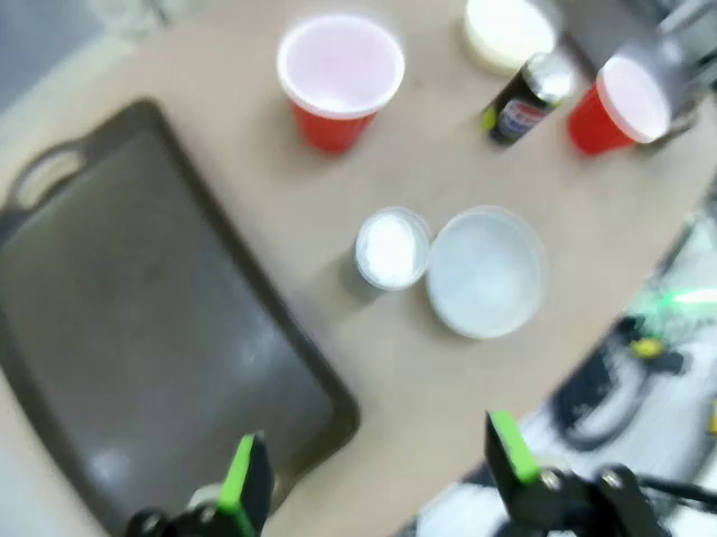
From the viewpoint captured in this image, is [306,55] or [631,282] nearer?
[306,55]

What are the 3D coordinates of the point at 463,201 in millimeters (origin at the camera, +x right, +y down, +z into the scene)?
(117, -77, 401)

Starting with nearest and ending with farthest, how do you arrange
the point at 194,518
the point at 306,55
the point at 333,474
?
the point at 194,518, the point at 306,55, the point at 333,474

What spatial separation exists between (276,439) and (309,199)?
225 mm

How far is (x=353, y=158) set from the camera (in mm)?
392

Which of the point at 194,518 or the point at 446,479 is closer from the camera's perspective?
the point at 194,518

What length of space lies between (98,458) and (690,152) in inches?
35.97

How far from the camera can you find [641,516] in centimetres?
6.2

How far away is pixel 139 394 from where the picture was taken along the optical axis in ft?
1.02

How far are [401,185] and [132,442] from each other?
35.1 cm

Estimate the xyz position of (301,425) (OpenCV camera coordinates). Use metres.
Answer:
(-0.043, 0.135, 0.352)

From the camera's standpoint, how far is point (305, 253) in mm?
373

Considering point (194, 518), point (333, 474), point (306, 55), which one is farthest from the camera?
point (333, 474)

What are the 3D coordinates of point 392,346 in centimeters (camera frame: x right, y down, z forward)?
(4.1, 6.5, 38.0)

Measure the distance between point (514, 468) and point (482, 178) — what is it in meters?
0.37

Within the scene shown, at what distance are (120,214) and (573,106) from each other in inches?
21.01

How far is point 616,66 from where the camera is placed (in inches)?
13.38

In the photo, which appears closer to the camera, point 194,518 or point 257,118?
point 194,518

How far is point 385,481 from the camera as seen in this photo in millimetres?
363

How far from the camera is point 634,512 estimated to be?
63 millimetres

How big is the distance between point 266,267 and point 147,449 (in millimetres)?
198

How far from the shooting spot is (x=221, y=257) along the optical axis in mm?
348

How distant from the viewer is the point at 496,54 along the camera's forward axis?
39.9 centimetres
